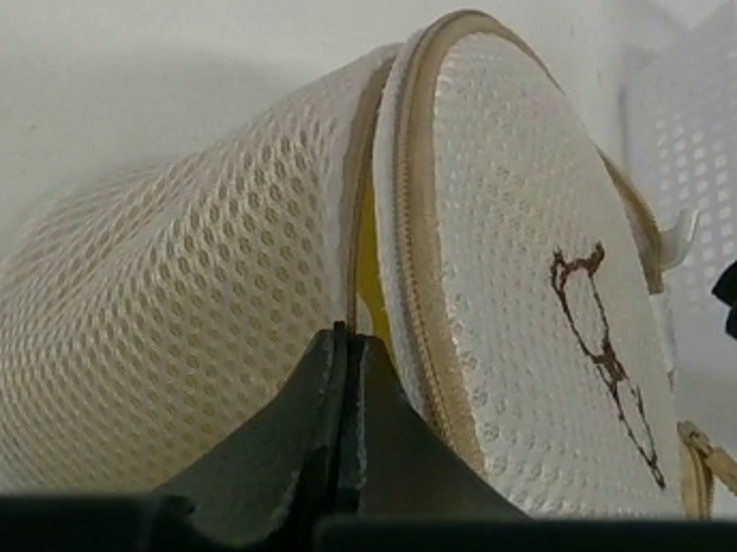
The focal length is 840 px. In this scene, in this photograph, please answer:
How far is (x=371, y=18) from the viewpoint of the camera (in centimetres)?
40.3

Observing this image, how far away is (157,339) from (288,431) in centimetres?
8.9

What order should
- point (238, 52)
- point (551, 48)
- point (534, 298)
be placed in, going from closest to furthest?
point (534, 298) → point (238, 52) → point (551, 48)

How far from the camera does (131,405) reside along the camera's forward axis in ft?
0.61

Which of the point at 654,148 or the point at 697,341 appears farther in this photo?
the point at 654,148

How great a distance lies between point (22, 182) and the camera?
0.27 meters

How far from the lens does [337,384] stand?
11.6 centimetres

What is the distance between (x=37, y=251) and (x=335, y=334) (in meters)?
0.15

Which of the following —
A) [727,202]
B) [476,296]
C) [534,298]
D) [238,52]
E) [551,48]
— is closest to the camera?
[476,296]

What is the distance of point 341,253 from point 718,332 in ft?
1.21

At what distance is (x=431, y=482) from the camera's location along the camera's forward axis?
0.08 metres

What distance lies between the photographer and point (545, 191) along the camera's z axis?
0.18 m

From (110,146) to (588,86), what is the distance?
1.115 feet

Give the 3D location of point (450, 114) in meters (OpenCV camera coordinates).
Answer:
(0.015, -0.030, 0.153)

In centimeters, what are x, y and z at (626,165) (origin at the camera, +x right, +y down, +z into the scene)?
(16.8, -7.2, 54.0)

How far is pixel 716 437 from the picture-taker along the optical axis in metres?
0.56

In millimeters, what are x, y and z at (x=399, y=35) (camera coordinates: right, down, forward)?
(16, -120, 415)

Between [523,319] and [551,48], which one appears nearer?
[523,319]

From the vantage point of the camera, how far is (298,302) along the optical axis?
0.503 feet

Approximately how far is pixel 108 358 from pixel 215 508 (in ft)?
0.41

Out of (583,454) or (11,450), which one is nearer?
(583,454)

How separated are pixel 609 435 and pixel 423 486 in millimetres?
109

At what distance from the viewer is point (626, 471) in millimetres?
182
